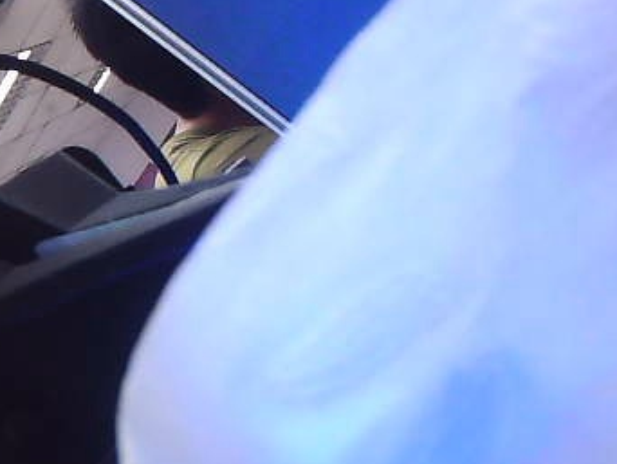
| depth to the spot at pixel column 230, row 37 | 0.43 m. |
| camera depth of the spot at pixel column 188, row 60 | 0.44 m. |
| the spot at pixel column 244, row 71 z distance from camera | 0.44 m. |
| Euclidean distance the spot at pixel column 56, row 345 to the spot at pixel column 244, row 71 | 0.31 m. |
